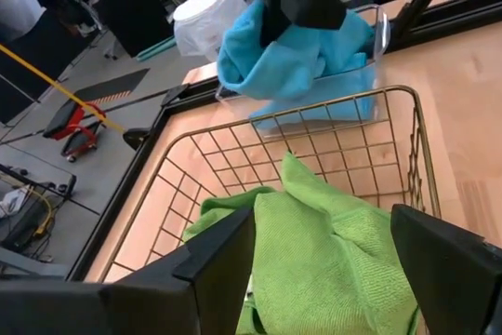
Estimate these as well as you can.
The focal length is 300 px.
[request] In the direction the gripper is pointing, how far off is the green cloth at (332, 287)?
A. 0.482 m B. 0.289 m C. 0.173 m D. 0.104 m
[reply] D
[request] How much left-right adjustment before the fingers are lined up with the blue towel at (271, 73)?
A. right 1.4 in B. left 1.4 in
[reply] B
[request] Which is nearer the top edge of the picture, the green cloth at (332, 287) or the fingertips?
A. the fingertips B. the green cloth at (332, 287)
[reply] A
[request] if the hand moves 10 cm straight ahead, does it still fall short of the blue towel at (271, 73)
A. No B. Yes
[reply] B
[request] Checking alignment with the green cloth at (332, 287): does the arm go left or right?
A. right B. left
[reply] A
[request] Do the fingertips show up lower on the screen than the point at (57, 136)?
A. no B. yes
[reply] B
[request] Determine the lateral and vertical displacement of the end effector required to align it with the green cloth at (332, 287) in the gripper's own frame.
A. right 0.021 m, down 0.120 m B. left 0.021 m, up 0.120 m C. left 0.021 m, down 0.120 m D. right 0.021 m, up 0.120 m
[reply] A
